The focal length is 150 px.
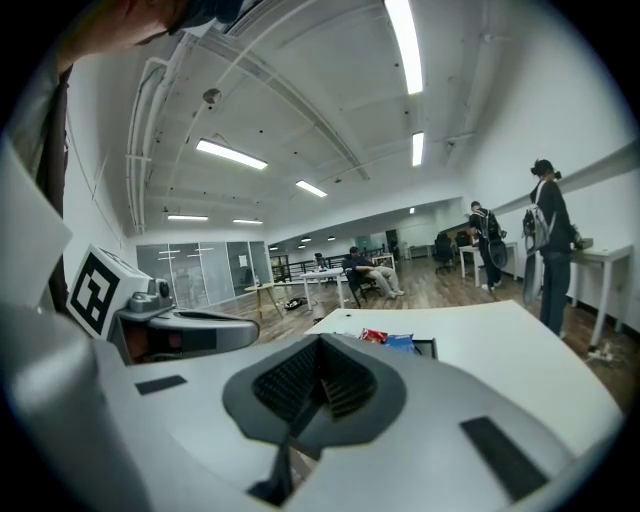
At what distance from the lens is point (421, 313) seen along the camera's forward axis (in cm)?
49.9

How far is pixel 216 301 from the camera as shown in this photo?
14.583 ft

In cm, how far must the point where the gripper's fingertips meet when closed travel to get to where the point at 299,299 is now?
352.4

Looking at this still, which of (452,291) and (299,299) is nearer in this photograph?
(452,291)

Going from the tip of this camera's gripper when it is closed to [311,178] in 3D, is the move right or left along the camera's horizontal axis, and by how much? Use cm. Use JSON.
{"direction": "left", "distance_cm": 28.3}

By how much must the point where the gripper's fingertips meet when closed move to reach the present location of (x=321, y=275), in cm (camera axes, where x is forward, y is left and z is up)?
(259.0, -0.5, -23.7)

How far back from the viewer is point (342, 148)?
9.254ft

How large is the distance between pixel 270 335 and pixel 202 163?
11.915 feet

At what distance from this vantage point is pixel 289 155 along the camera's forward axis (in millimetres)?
2932

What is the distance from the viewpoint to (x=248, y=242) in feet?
18.496

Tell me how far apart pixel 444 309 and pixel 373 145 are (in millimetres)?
3714

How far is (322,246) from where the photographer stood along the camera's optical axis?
5.523 meters

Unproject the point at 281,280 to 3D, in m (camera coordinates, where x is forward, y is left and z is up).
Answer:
(5.583, 1.519, -0.799)

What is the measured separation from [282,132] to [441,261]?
517.2 cm

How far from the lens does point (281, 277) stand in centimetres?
557.9

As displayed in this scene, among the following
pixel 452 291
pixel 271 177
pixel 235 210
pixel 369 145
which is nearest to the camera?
pixel 452 291

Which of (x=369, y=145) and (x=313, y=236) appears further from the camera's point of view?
(x=313, y=236)

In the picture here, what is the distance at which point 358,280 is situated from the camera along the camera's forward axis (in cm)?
283.8

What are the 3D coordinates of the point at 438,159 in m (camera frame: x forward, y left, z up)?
(3.003, -3.132, 2.684)

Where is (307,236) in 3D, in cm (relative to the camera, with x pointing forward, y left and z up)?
(556.5, 52.6, 85.5)

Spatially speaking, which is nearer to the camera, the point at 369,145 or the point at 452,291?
the point at 452,291

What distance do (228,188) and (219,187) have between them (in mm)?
250

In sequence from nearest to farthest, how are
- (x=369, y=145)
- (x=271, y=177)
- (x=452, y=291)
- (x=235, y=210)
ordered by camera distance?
(x=452, y=291)
(x=369, y=145)
(x=271, y=177)
(x=235, y=210)

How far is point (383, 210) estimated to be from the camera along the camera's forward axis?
168.50 inches

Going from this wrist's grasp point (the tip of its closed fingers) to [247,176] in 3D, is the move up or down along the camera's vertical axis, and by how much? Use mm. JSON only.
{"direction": "up", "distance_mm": 2155}

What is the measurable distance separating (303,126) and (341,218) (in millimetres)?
3011

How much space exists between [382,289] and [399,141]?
3301 mm
